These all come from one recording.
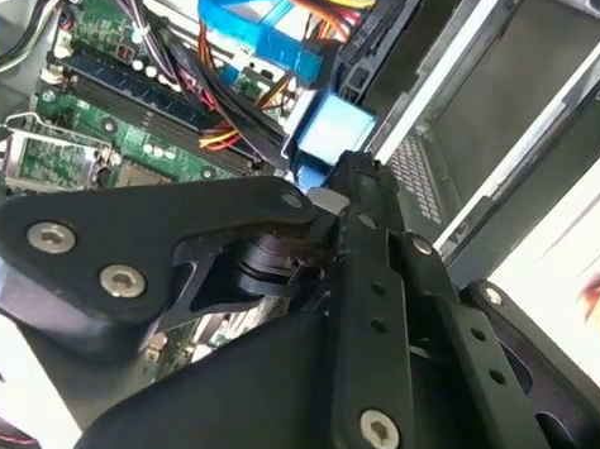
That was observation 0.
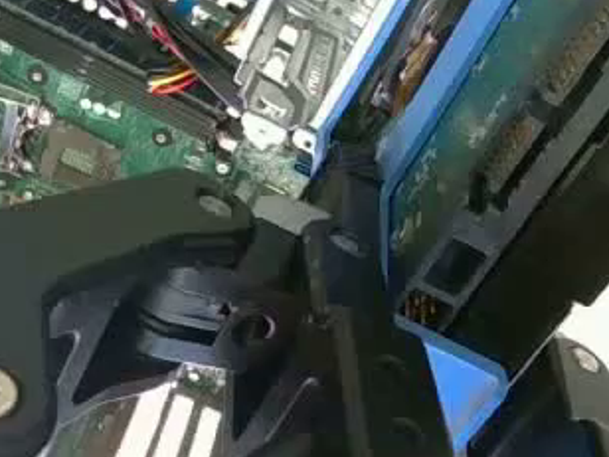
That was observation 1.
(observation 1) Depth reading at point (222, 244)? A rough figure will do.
Approx. 11 cm
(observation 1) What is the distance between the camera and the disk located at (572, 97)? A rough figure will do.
Approx. 10 cm
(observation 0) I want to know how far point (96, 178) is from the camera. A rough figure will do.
Approx. 38 cm
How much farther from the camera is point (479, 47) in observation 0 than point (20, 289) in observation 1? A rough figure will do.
24 cm
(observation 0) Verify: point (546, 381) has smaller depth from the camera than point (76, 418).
No
